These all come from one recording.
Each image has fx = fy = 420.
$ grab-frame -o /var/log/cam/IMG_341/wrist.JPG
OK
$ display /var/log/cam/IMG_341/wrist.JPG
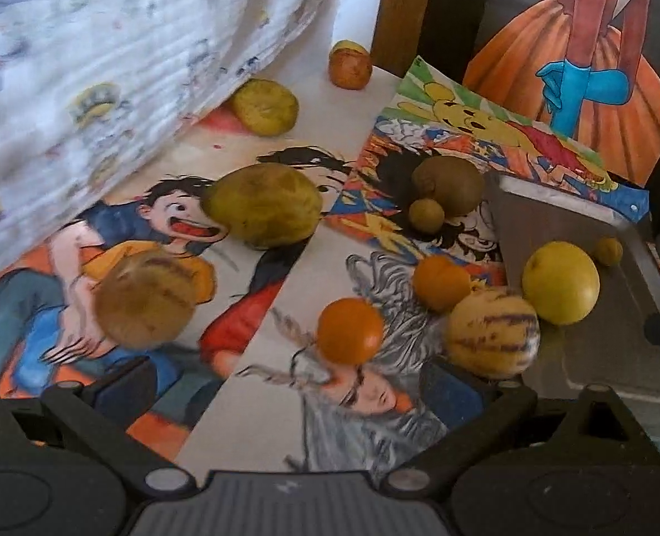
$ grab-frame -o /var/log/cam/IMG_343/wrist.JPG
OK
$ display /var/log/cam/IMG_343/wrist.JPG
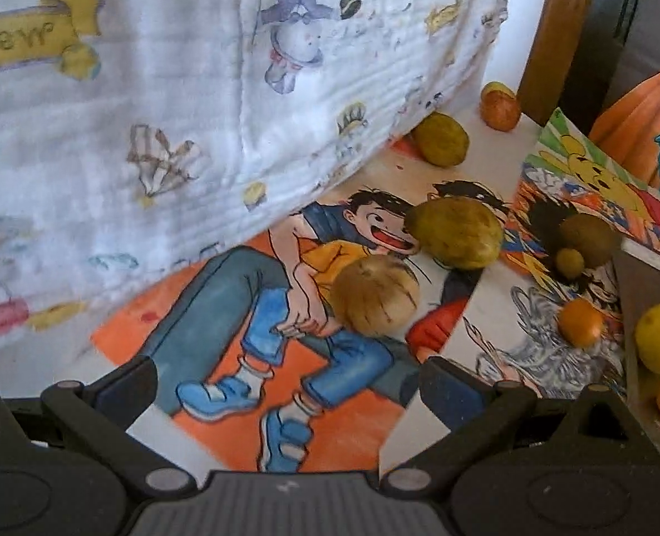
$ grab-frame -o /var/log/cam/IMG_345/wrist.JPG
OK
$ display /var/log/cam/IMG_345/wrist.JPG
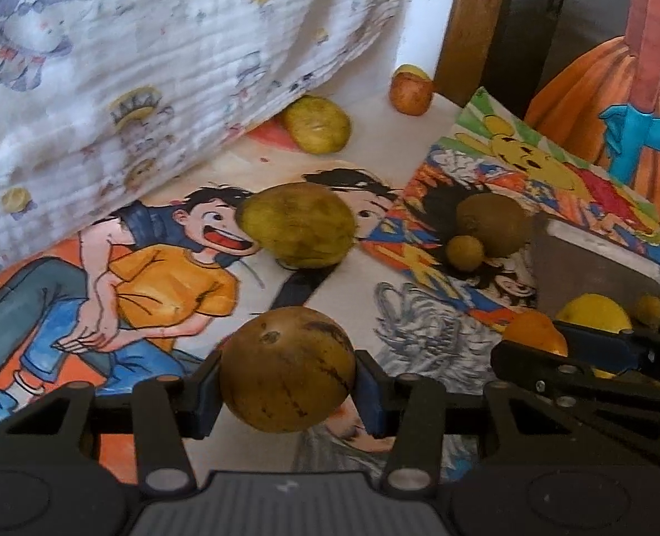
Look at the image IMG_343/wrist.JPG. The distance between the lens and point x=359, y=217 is 12.8 inches.
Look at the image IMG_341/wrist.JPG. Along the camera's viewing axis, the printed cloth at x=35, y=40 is 4.9 inches out.
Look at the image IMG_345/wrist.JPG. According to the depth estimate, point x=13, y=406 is 5.5 inches from the camera.
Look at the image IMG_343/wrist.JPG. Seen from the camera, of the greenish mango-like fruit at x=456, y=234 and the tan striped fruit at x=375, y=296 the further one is the greenish mango-like fruit.
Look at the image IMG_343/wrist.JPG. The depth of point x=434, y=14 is 10.2 inches.
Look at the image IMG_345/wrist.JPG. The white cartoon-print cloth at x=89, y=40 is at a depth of 5.7 inches.
